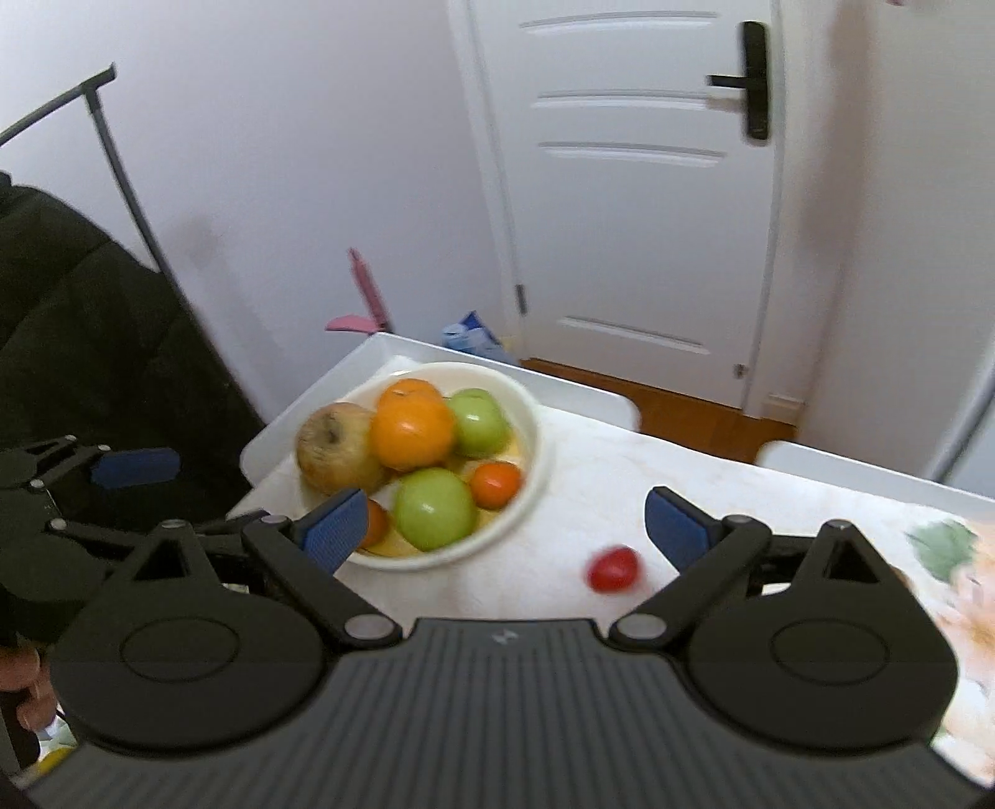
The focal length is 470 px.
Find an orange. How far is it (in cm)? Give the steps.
Position in the image: (412, 430)
Opposite edges: (370, 439), (455, 425)
Apparent size = sqrt((455 - 370)**2 + (439 - 425)**2) = 86 px
Real size ~ 5.8 cm
Depth = focal length * real size / apparent size = 470 * 5.8 / 86 = 31.7 cm
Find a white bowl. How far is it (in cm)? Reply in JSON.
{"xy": [530, 439], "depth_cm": 35.3}
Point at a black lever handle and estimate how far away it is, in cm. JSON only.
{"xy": [754, 83], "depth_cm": 72.9}
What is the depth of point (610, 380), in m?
1.53
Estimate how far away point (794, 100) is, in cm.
70.9
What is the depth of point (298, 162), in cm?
77.9
